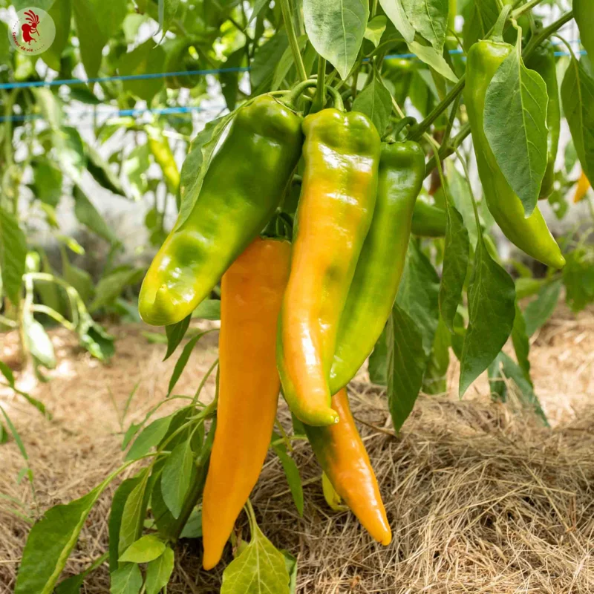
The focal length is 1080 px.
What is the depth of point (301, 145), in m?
0.607
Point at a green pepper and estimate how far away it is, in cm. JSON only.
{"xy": [326, 253], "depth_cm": 57.2}
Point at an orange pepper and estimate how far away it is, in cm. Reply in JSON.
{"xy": [244, 387], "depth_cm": 65.0}
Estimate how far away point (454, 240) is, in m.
0.666
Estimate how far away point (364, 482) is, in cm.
67.3
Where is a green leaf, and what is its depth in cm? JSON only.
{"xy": [517, 125], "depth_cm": 55.2}
